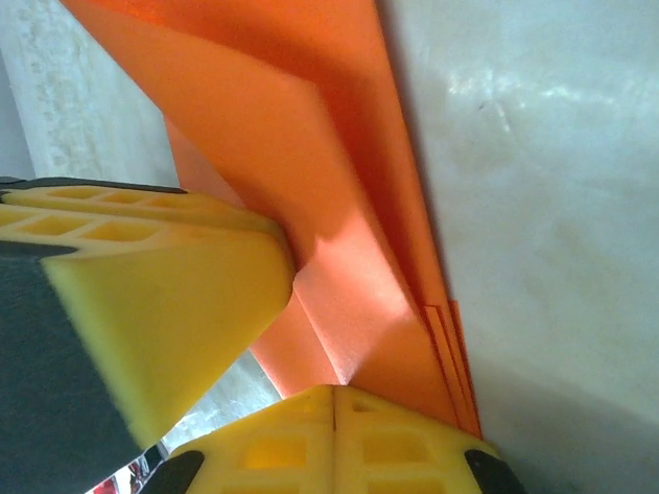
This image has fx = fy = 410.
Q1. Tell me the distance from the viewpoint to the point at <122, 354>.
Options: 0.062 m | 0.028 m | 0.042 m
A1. 0.062 m

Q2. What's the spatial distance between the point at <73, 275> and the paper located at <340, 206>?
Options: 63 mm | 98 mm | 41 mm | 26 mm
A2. 41 mm

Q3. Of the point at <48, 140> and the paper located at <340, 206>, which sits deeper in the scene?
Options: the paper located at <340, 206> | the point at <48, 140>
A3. the point at <48, 140>

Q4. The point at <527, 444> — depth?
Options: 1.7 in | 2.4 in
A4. 2.4 in

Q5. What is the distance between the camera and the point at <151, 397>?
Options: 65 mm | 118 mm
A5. 65 mm

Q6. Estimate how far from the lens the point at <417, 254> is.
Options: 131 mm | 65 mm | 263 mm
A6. 65 mm

